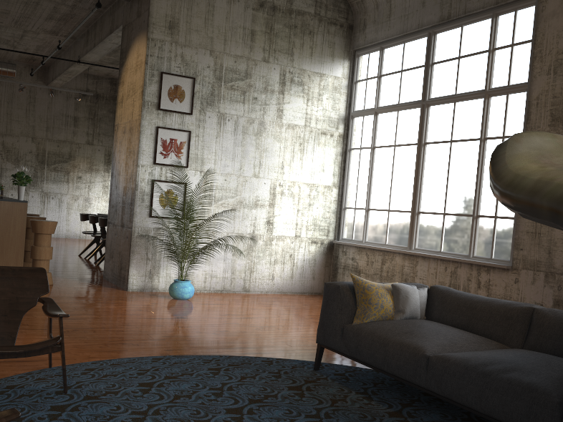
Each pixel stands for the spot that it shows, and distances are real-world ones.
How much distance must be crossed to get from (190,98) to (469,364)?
6869 mm

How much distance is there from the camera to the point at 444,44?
31.1 feet

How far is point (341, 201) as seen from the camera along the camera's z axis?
37.3 ft

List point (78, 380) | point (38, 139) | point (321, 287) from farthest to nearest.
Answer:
point (38, 139)
point (321, 287)
point (78, 380)

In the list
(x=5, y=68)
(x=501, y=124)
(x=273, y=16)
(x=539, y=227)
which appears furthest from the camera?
(x=5, y=68)

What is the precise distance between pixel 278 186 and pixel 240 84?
1.81 metres

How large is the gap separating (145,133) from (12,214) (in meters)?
2.28

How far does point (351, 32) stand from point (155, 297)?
5784 millimetres

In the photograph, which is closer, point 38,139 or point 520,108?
point 520,108

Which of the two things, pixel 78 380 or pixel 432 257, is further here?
pixel 432 257

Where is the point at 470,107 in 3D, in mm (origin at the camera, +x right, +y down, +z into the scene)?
(2599, -1420, 8928)

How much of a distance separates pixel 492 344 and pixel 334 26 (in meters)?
7.65

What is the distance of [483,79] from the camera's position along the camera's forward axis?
878cm

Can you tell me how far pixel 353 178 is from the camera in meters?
11.1

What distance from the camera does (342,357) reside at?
6.36m

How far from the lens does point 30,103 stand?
1914 cm

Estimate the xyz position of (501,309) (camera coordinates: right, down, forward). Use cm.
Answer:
(173, 78, 507)

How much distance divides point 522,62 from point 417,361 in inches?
204

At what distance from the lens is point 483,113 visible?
8680 millimetres

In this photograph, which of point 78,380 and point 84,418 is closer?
point 84,418

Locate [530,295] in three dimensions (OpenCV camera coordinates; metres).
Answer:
(2.98, 1.02, 7.75)

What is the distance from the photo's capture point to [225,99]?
1020cm

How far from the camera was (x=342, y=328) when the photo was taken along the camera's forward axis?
212 inches
